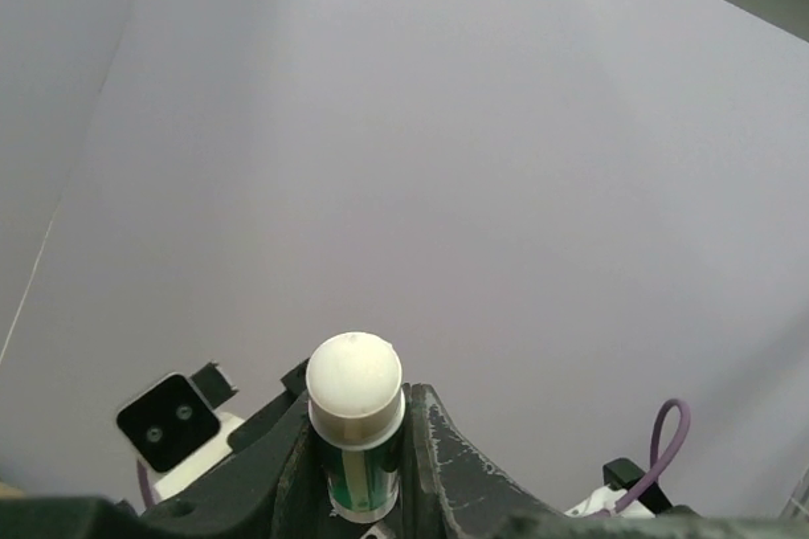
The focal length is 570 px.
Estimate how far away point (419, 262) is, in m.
0.714
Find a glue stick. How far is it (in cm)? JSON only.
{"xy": [354, 374], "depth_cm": 10.7}
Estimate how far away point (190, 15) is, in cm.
69.6
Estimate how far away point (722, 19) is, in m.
0.650
